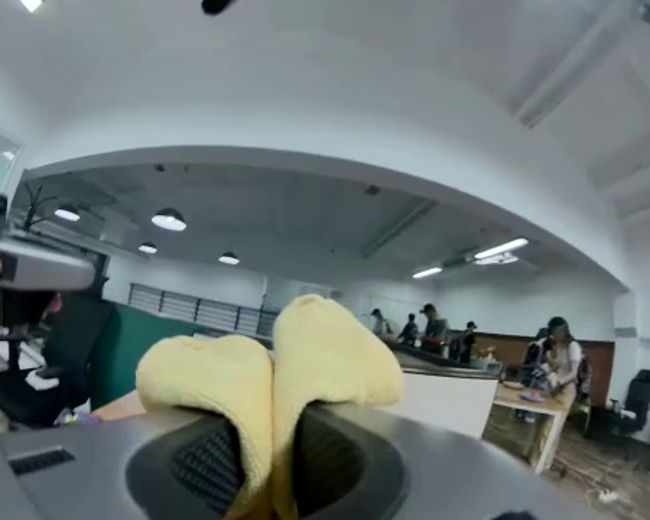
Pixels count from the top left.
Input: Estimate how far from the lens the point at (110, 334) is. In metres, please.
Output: 0.796 m
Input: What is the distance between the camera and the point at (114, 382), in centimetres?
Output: 74.5 cm
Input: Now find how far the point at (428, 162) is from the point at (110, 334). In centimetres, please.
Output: 227.2 cm
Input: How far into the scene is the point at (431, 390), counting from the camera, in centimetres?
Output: 114.7 cm
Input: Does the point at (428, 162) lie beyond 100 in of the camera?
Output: No
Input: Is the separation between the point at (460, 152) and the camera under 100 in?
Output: Yes
